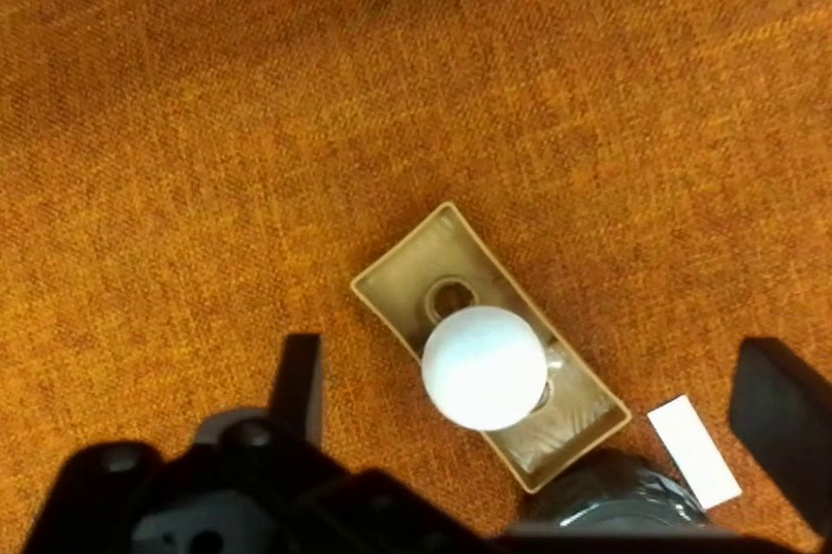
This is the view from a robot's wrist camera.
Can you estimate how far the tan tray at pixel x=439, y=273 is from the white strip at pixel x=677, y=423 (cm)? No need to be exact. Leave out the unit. 9
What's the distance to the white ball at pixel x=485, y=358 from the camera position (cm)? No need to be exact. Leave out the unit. 22
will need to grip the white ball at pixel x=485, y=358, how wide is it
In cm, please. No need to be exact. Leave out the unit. 4
